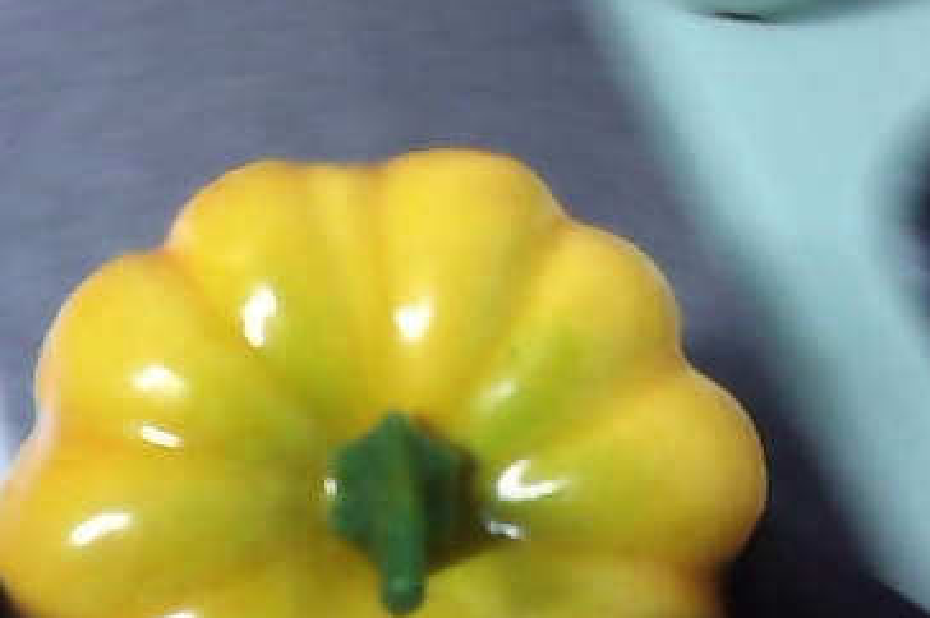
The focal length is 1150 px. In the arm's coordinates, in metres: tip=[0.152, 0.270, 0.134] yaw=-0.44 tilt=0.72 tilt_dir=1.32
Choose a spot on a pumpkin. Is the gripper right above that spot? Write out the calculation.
Pumpkin: pixel (384, 519)
Where the gripper would land: (376, 548)
Error right in the picture ~ 0.004 m
Error up in the picture ~ 0.001 m
Picture right, in the arm's axes = (cos(yaw), sin(yaw)) = (cos(-0.44), sin(-0.44)) = (0.905, -0.426)
Picture up, in the arm's axes = (-sin(yaw), cos(yaw)) = (0.426, 0.905)
Move = error right * picture right + error up * picture up = 0.004 * (0.905, -0.426) + 0.001 * (0.426, 0.905) = (0.004, -0.001) m
Target = tip + move = (0.152, 0.270) + (0.004, -0.001) = (0.156, 0.269) m
Length of the move = sqrt(0.004**2 + (-0.001)**2) = 0.004 m
Lined up (within 0.02 m)? 0.004 < 0.02, so yes
